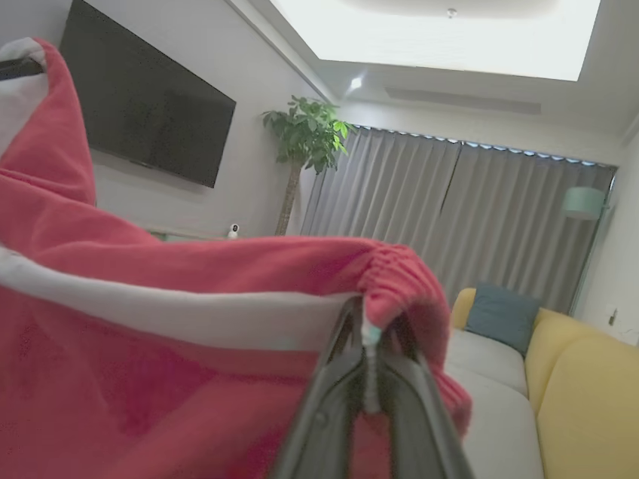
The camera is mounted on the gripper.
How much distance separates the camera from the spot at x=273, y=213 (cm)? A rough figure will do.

402 cm

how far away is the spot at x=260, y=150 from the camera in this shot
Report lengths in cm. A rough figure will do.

366 cm

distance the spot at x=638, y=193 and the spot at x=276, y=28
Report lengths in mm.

3111 mm

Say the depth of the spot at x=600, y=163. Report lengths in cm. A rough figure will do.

316 cm

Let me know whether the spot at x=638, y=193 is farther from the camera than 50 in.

yes

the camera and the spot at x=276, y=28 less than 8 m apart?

yes

